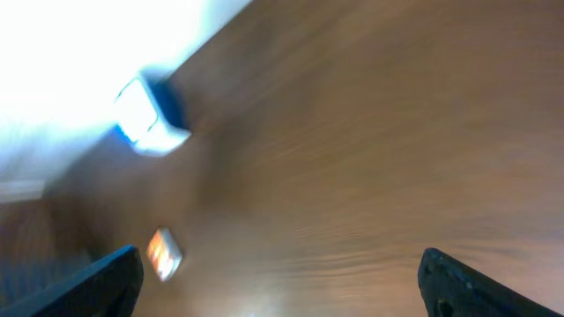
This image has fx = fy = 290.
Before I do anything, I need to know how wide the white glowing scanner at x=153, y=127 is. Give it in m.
0.114 m

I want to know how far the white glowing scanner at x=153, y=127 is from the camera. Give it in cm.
49.3 cm

